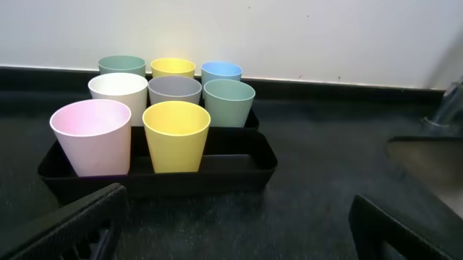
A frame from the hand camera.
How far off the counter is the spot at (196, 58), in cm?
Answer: Roughly 8cm.
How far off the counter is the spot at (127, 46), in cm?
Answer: Roughly 9cm.
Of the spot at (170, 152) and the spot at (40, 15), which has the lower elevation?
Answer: The spot at (170, 152).
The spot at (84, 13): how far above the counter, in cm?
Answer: Roughly 14cm.
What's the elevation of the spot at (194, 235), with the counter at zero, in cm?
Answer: Roughly 0cm.
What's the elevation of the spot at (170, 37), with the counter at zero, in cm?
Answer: Roughly 12cm.
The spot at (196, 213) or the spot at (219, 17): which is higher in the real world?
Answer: The spot at (219, 17).
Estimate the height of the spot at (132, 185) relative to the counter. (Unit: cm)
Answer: Roughly 2cm.
